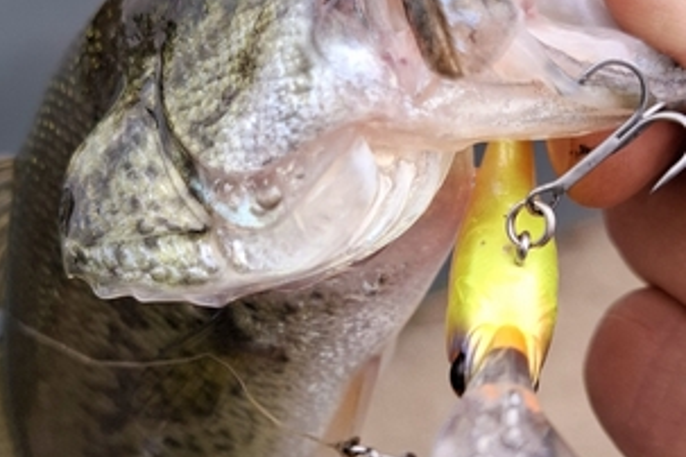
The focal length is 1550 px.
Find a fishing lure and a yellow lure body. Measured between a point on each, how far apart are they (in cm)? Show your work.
Fishing lure: pixel (506, 378), depth ~ 21.5 cm
Yellow lure body: pixel (499, 270), depth ~ 23.0 cm
Offset across the image ~ 1.5 cm
Depth offset = 23.0 - 21.5 = 1.5 cm
Straight-line distance = sqrt(offset across the image**2 + depth offset**2) = sqrt(1.5**2 + 1.5**2) = 2.1 cm
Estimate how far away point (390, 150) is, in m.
0.231
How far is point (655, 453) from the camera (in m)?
0.307
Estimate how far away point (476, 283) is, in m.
0.230
